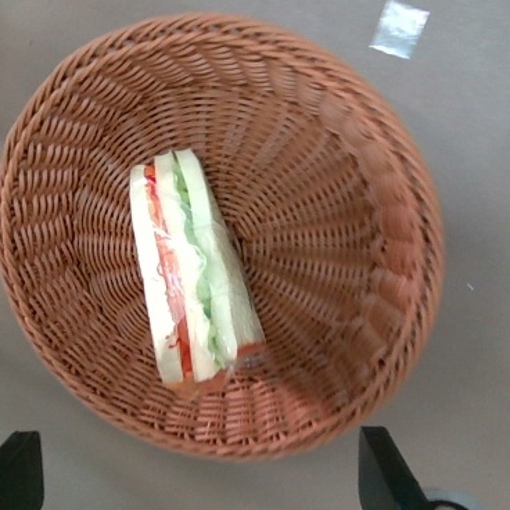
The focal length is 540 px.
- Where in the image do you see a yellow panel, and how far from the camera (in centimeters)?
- I can't see the yellow panel here.
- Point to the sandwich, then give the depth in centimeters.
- (190,276), 30.2 cm
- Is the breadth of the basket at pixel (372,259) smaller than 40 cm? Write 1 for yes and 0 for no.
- 1
